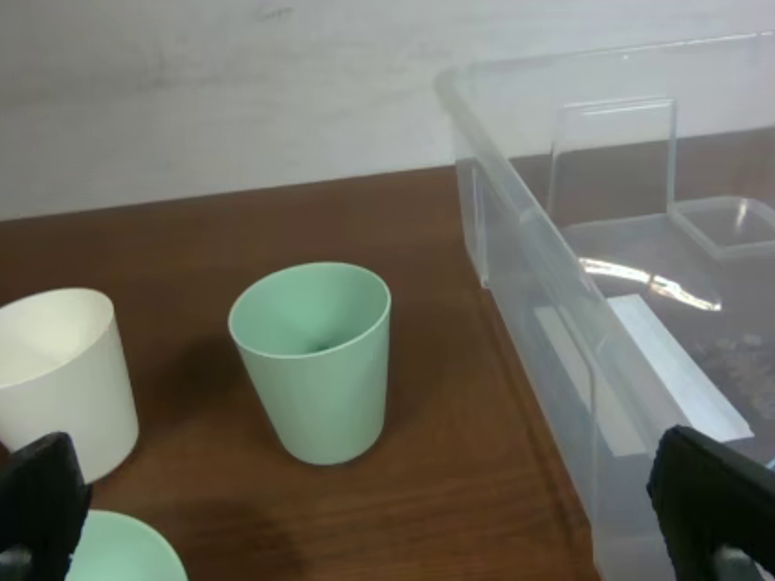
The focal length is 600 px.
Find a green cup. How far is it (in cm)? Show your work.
Position in the image: (309, 315)
Endpoints: (309, 265), (309, 462)
Span in the image = 462 - 265 = 197 px
Physical span ~ 10.1 cm
Depth = focal length * physical span / span in the image = 600 * 10.1 / 197 = 30.8 cm
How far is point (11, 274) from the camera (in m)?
0.525
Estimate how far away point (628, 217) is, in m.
0.497
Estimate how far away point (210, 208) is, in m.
0.603
